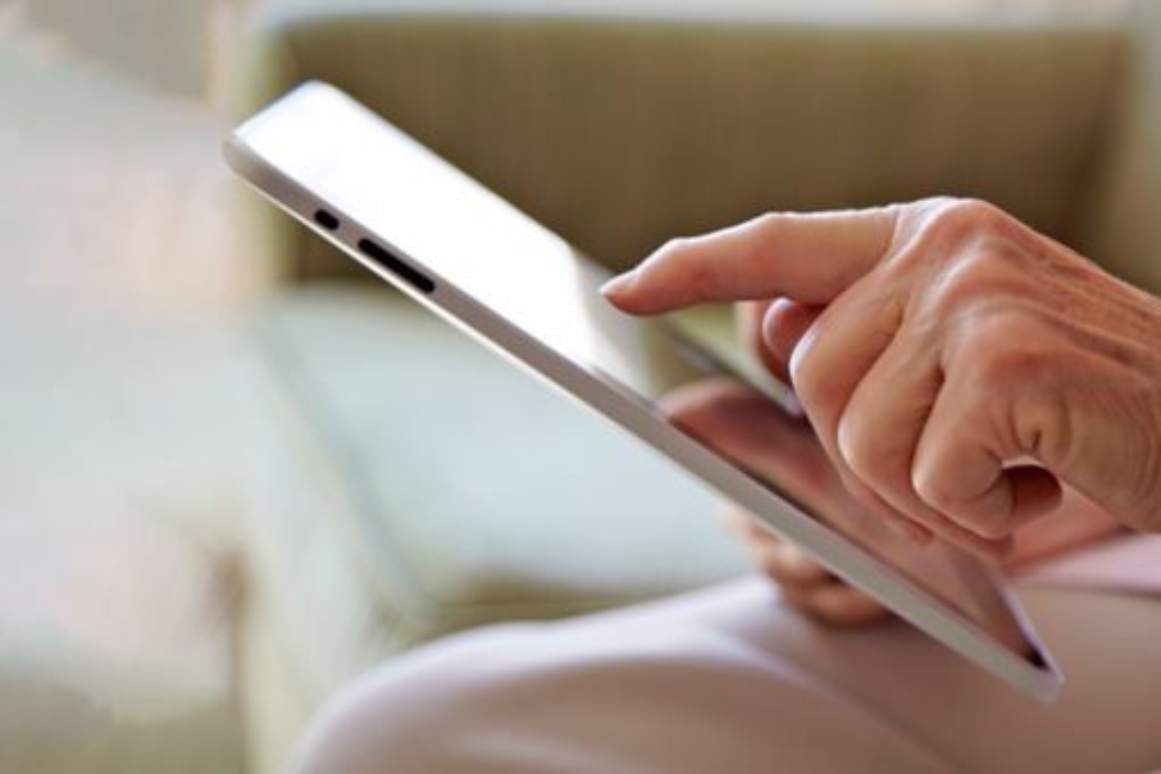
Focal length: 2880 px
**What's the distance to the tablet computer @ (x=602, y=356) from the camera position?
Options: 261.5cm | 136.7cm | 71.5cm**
71.5cm

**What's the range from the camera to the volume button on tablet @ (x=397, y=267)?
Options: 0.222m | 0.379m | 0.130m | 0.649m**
0.649m

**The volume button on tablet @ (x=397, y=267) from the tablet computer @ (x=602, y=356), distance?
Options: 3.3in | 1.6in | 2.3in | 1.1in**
3.3in

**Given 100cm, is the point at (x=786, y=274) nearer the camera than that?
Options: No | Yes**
Yes

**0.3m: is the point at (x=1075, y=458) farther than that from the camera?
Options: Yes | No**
Yes

